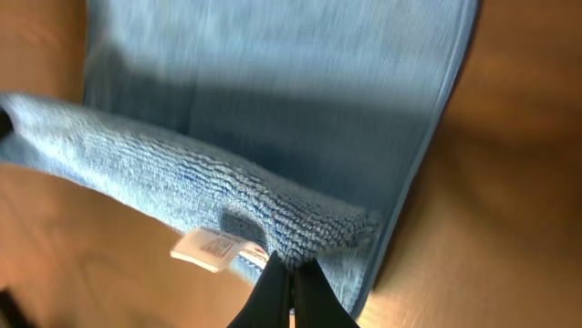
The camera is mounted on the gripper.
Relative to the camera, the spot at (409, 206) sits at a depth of 13.0 centimetres.
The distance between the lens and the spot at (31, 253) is 39.2 centimetres.
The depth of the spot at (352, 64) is 13.7 centimetres.
